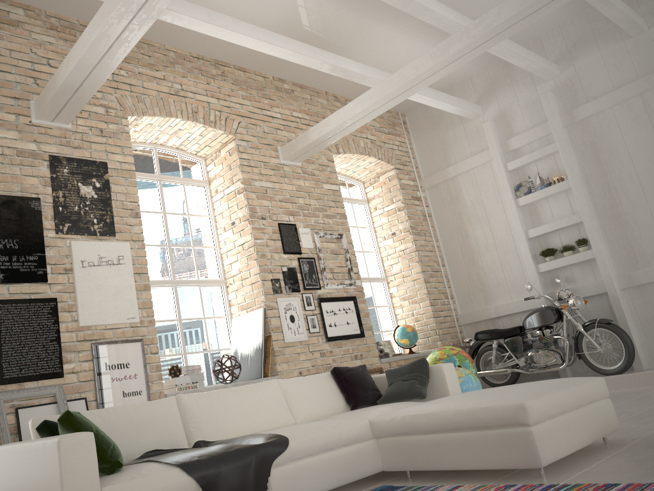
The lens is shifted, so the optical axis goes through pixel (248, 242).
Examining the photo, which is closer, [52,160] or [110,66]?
[110,66]

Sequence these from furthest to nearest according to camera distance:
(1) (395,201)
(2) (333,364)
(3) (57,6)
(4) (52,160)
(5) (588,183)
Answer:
(1) (395,201) > (5) (588,183) > (2) (333,364) > (3) (57,6) > (4) (52,160)

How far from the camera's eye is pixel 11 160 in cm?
507

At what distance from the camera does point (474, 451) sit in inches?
128

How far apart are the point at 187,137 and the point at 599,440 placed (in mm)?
5076

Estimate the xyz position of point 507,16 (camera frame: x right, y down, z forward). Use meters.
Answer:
(2.31, -2.01, 5.08)

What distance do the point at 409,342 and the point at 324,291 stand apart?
6.36 feet

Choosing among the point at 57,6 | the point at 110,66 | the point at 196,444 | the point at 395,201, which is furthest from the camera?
the point at 395,201

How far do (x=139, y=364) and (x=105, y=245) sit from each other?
3.77 ft

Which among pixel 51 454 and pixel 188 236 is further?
pixel 188 236

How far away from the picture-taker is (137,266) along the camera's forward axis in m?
5.53

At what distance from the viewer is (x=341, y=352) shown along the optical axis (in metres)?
6.91

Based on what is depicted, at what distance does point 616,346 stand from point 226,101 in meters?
5.53

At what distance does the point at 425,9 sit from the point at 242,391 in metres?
4.19

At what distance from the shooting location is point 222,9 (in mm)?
6249

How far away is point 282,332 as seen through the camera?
21.1 ft

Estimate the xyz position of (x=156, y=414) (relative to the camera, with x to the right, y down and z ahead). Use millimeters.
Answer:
(-603, 1129, 3740)

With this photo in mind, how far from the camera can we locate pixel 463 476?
3.49 metres

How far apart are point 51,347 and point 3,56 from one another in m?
2.76

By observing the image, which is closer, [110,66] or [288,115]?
[110,66]

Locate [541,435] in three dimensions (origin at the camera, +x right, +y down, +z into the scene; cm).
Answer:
(157, 103, 304)

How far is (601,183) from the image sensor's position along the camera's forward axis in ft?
24.0

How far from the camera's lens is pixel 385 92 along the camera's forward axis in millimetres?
6082
